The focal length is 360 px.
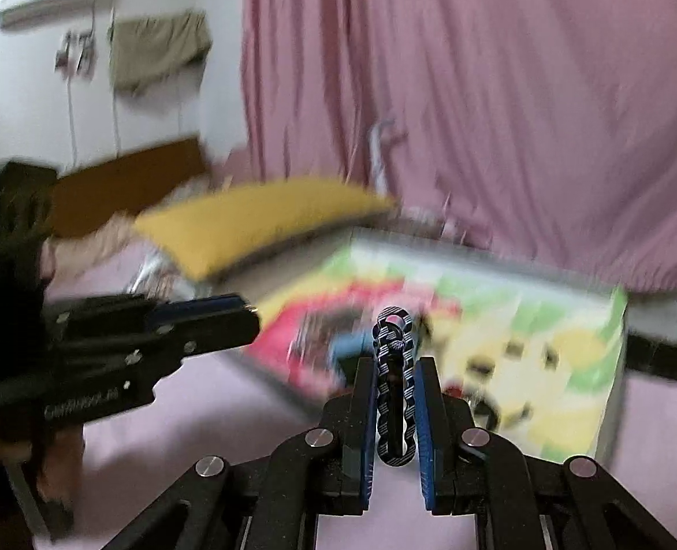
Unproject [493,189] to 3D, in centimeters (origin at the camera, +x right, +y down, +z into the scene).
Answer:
(58.1, -33.2, 123.5)

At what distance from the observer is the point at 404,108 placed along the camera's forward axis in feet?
4.42

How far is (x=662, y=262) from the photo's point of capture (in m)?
0.83

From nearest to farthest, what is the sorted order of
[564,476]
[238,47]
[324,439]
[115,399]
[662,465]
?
[564,476]
[324,439]
[115,399]
[662,465]
[238,47]

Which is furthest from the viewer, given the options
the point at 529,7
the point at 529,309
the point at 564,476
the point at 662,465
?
the point at 529,7

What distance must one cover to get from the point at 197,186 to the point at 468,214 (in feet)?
6.21

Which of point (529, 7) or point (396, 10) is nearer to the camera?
point (529, 7)

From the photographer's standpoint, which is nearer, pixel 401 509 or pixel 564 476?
pixel 564 476

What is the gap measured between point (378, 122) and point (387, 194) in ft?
1.07

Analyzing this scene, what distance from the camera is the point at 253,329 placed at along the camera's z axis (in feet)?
0.58

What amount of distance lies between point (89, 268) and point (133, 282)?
1329 mm

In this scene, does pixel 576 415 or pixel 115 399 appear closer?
pixel 115 399

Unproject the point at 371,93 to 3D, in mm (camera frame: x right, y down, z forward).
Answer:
(122, -801, 1419)

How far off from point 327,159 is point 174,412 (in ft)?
5.28

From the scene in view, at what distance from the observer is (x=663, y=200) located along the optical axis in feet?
2.52

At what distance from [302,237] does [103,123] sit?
217.5 cm

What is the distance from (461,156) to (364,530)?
4.407 ft

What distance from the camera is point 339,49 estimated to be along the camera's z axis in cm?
137.4

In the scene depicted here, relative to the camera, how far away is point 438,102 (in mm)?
1227

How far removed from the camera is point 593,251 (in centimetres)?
102.6

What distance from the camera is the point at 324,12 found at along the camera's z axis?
4.268ft

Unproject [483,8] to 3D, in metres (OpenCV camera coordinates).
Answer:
(0.474, -0.966, 0.928)

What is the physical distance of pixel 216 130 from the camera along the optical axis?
2.40 meters
